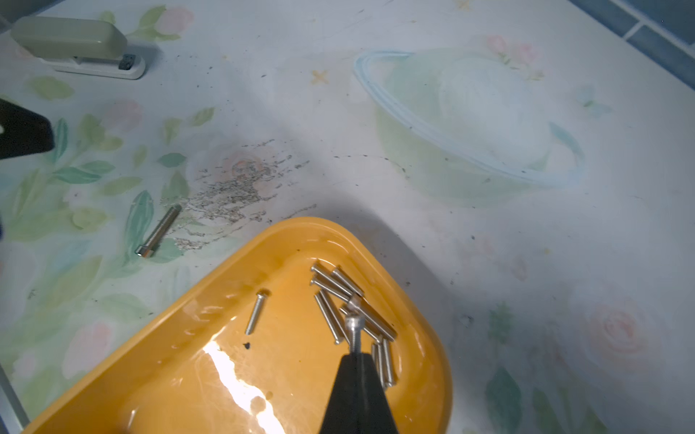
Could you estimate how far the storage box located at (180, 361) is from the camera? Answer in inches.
7.9
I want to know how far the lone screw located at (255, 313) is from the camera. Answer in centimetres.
21.1
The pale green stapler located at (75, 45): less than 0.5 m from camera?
Yes.
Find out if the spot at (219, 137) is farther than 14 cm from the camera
Yes.
